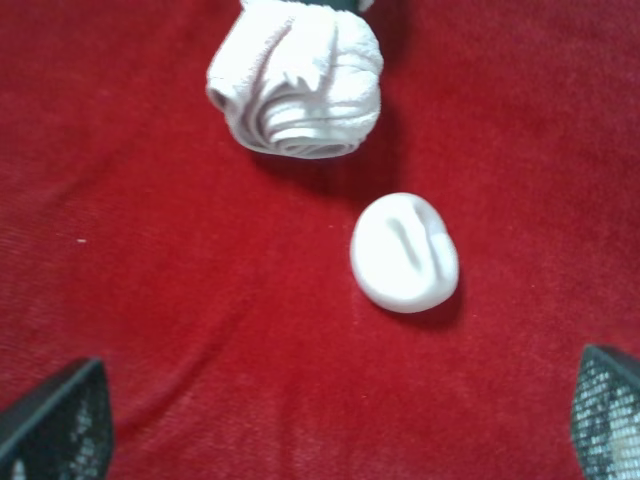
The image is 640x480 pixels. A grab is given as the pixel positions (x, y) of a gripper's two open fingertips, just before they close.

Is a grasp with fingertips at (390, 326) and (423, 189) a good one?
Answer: Yes

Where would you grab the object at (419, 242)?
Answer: [[348, 205], [462, 305]]

